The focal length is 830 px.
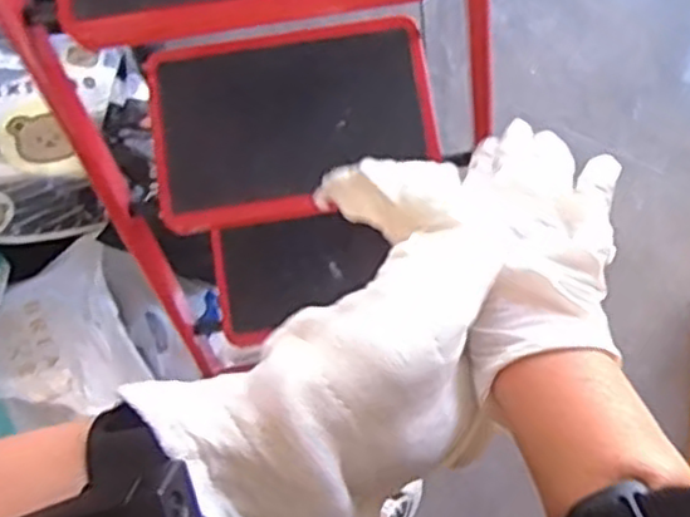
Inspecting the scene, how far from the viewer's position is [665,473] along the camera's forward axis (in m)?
0.315

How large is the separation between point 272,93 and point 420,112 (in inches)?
6.33

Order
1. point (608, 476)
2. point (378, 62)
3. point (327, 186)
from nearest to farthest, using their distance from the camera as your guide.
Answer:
1. point (608, 476)
2. point (327, 186)
3. point (378, 62)

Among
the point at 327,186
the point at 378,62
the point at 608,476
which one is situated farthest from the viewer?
the point at 378,62

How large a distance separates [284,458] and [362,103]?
620 mm

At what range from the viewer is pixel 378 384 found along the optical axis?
32.6cm

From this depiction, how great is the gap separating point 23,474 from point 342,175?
0.740 feet

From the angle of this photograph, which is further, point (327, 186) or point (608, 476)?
point (327, 186)

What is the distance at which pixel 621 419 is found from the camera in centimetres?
33.0

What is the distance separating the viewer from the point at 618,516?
305mm

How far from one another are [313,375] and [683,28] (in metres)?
1.373

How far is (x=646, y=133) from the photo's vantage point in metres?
1.355

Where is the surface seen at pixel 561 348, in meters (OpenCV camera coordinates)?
(0.095, 0.039, 0.351)

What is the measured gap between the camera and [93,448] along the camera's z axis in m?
0.339

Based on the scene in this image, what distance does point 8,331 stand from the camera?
1211 mm

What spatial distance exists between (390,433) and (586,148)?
1134 millimetres

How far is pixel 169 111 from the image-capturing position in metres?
0.917

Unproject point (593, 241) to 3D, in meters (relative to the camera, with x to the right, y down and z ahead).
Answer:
(0.120, -0.008, 0.384)

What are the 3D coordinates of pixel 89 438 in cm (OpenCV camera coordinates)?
(-10.0, 7.3, 34.3)

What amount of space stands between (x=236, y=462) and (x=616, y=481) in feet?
0.492

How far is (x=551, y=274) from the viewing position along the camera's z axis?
0.372 metres
